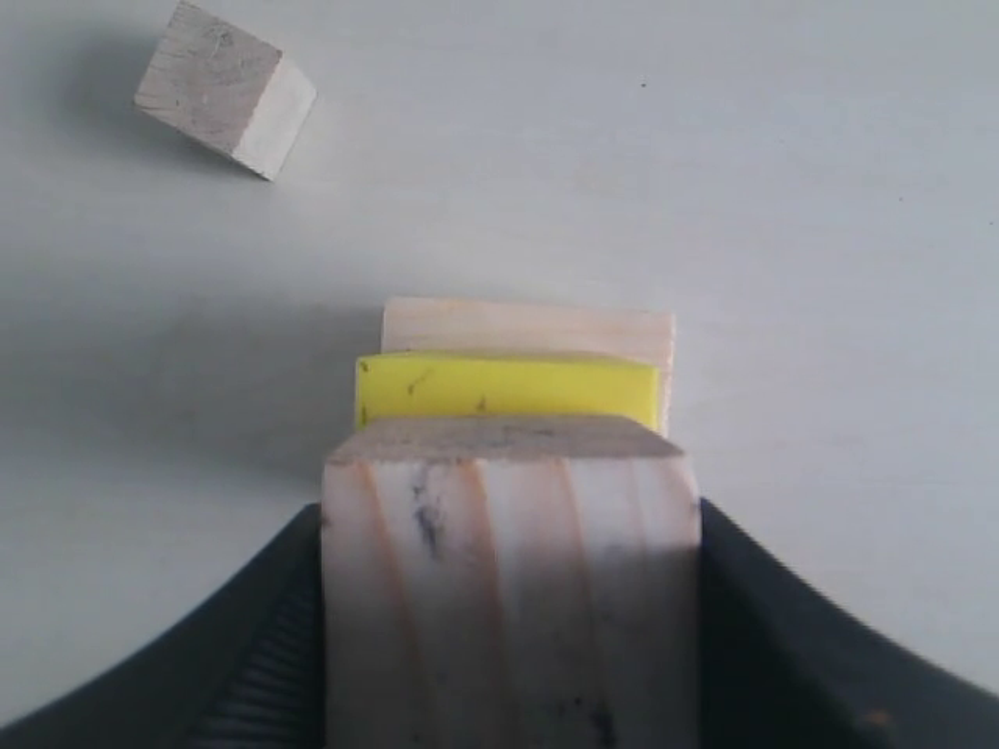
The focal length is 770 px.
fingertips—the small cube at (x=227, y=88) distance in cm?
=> 19.3
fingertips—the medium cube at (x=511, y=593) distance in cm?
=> 2.2
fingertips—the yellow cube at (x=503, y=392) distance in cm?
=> 3.9
